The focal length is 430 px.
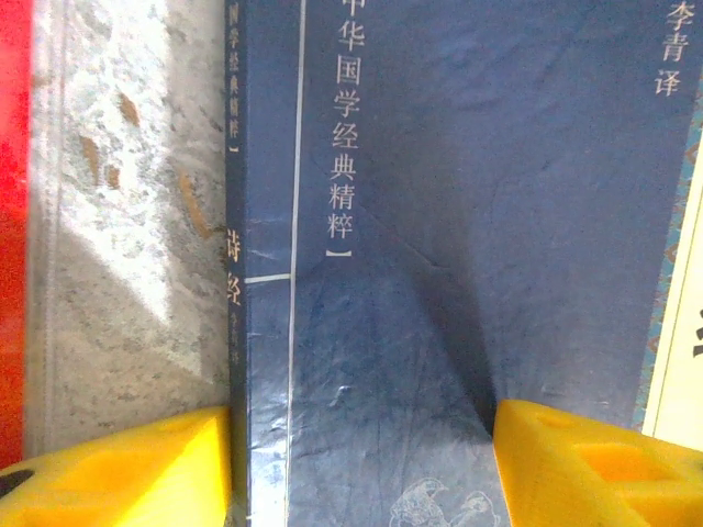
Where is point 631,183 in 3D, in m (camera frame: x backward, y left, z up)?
(-0.091, -0.058, 0.017)

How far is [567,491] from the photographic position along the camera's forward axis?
0.062 metres

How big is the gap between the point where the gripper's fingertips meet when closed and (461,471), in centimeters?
2.6

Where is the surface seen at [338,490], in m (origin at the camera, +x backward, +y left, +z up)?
(-0.089, 0.004, -0.047)

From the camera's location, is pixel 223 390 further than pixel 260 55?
Yes

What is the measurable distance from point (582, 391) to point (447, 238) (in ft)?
0.169

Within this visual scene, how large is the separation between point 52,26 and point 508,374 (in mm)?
101

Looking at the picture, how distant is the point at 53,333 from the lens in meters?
0.070

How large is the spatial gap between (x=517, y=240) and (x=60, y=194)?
8.2cm

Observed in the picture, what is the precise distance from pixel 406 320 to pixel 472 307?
1.4cm

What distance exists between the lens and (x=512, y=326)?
9.2 cm

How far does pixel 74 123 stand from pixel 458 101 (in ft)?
0.207

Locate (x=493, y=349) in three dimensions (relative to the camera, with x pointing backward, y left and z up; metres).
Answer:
(-0.092, -0.029, -0.018)

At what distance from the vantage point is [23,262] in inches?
2.58

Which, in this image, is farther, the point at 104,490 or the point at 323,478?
the point at 323,478

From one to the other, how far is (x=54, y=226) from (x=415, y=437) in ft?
0.255

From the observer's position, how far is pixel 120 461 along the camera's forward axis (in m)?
0.071

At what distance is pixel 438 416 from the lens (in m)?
0.092

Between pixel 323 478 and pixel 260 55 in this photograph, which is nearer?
pixel 260 55

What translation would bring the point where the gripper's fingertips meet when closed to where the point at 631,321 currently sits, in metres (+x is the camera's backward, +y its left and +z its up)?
(-0.006, -0.062, 0.022)

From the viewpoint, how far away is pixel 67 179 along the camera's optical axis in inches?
2.59

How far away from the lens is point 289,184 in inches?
2.84

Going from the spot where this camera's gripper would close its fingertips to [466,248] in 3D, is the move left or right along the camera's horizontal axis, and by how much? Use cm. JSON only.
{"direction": "right", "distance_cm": 2.0}

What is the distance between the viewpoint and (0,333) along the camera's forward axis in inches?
2.62
